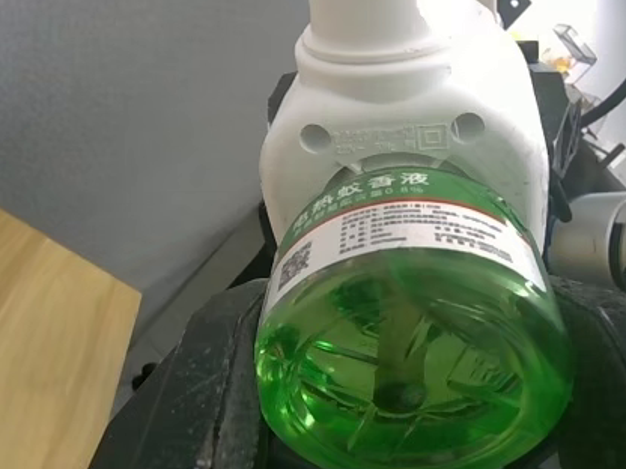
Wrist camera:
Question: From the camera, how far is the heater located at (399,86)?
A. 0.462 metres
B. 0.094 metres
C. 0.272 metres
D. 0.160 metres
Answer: B

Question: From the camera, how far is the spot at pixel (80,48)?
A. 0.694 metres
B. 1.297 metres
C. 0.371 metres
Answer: A

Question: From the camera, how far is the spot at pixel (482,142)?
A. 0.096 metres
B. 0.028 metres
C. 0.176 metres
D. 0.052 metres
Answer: A

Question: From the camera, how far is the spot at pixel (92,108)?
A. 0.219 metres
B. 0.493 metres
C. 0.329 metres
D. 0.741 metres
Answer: D

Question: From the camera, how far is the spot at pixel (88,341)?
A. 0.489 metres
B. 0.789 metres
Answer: A

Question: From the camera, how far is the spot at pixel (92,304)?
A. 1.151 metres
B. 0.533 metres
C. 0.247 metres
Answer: B

